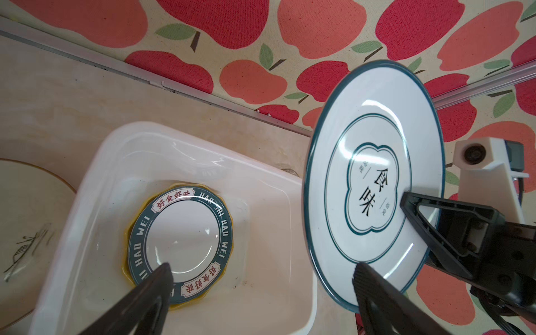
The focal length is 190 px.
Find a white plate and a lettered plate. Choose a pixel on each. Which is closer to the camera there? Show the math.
White plate: at (377, 155), depth: about 16.3 cm
Lettered plate: at (181, 234), depth: about 32.9 cm
Comparison: 16.3 < 32.9
Answer: white plate
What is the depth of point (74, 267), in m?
0.145
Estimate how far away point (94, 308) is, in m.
0.263
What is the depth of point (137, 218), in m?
0.288
